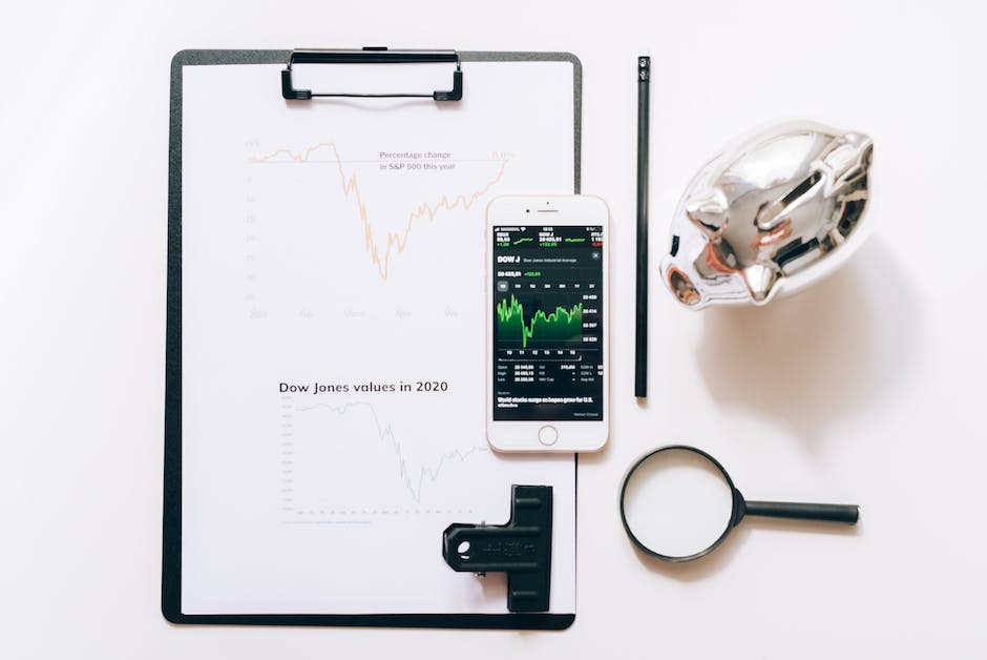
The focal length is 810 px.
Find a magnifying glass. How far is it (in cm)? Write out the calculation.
Location: (696, 503)
Endpoints: (621, 499), (858, 514)
Span in the image = √((858 − 621)² + (514 − 499)²) = 237 px
Real span ≈ 12.8 cm
Distance from the camera = focal length × real span / span in the image = 810 × 12.8 / 237 = 43.7 cm
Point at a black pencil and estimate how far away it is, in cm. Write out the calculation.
Location: (641, 227)
Endpoints: (641, 394), (644, 57)
Span in the image = √((644 − 641)² + (394 − 57)²) = 337 px
Real span ≈ 18.4 cm
Distance from the camera = focal length × real span / span in the image = 810 × 18.4 / 337 = 44.2 cm
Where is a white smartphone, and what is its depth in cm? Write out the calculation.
Location: (547, 324)
Endpoints: (547, 198), (547, 450)
Span in the image = 450 − 198 = 252 px
Real span ≈ 13.8 cm
Distance from the camera = focal length × real span / span in the image = 810 × 13.8 / 252 = 44.4 cm
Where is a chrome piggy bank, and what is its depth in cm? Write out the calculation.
Location: (769, 217)
Endpoints: (668, 288), (872, 143)
Span in the image = √((872 − 668)² + (288 − 143)²) = 250 px
Real span ≈ 11.7 cm
Distance from the camera = focal length × real span / span in the image = 810 × 11.7 / 250 = 37.9 cm
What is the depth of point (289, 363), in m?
0.45
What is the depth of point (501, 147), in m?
0.45
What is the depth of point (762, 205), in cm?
37.5
